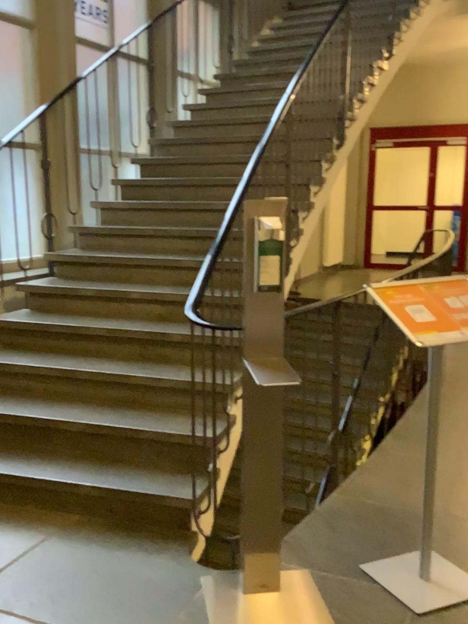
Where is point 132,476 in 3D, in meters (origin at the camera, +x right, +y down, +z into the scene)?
(-0.44, 0.72, 3.03)

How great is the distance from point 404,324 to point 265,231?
0.53 meters

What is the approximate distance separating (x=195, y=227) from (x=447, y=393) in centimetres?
201

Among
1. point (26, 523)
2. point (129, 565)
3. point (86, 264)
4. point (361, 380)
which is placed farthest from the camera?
point (86, 264)

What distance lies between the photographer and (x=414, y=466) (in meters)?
3.60

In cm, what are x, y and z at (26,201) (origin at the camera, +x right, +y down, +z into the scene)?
(-131, -70, 439)

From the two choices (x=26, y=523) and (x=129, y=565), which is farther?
(x=26, y=523)

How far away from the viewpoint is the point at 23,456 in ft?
10.5

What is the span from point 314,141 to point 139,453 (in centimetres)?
253

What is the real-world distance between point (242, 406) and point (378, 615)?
2.66ft

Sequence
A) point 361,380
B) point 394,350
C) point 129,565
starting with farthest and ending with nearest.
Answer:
1. point 394,350
2. point 361,380
3. point 129,565

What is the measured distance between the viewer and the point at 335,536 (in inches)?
111

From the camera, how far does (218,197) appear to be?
4.76 metres

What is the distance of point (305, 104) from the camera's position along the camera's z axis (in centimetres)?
471

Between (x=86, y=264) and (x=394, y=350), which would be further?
(x=86, y=264)

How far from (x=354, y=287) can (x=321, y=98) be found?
1.84 m

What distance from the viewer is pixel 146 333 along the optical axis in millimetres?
3847

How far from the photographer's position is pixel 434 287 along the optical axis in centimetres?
257

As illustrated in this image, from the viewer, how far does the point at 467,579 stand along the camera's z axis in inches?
98.7

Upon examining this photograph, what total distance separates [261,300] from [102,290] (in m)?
2.23

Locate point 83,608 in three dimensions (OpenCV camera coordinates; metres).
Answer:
(-0.50, 0.99, 2.29)

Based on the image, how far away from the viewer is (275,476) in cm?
235

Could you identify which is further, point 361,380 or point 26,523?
point 361,380
